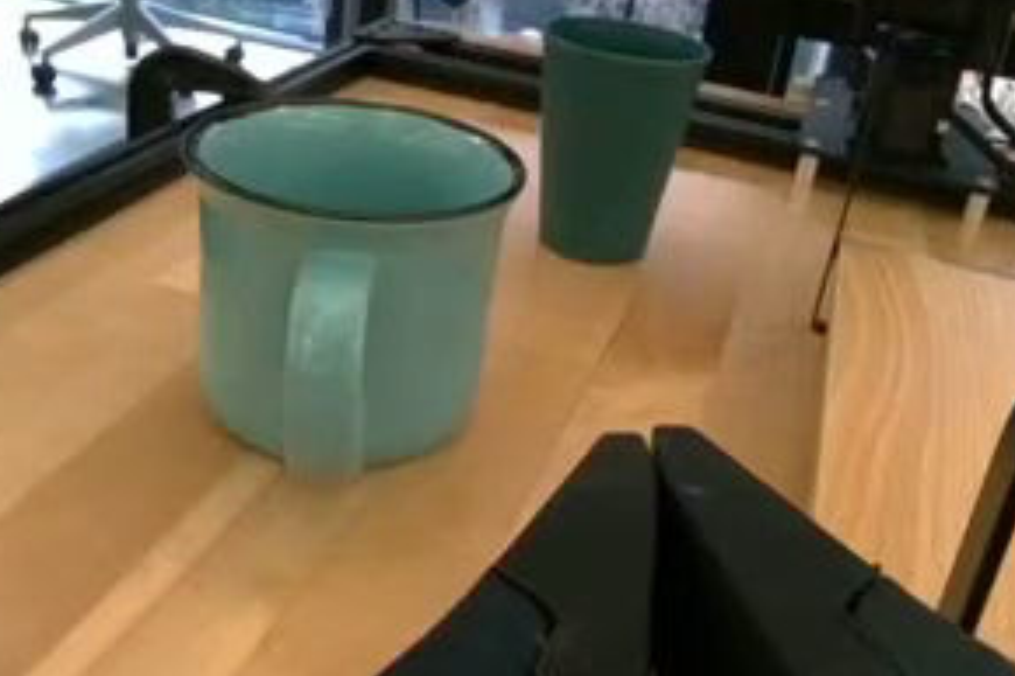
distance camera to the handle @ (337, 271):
33 cm
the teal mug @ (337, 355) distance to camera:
32 cm
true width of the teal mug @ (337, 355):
9 cm
